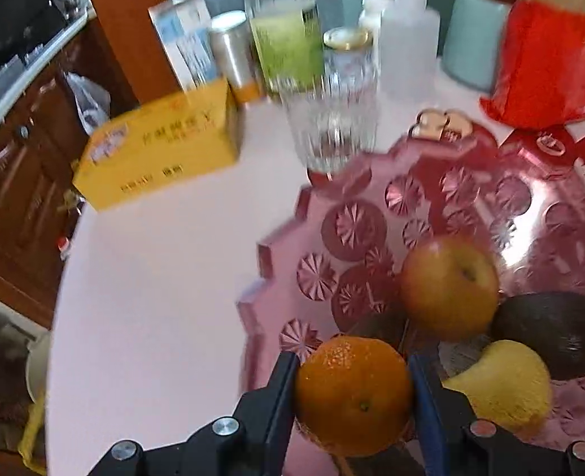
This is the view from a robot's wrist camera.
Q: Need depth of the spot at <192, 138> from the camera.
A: 0.314 metres.
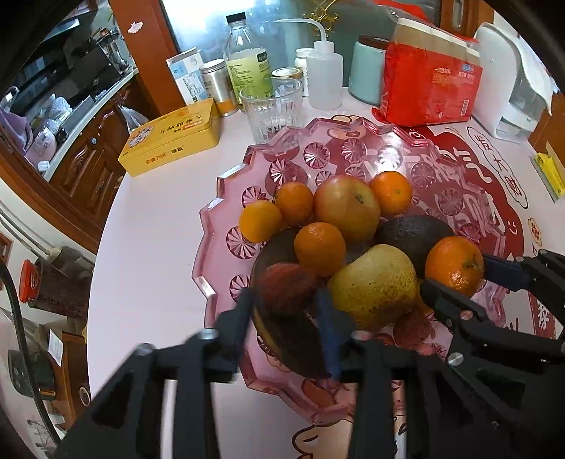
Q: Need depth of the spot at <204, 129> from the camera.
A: 0.286 metres.
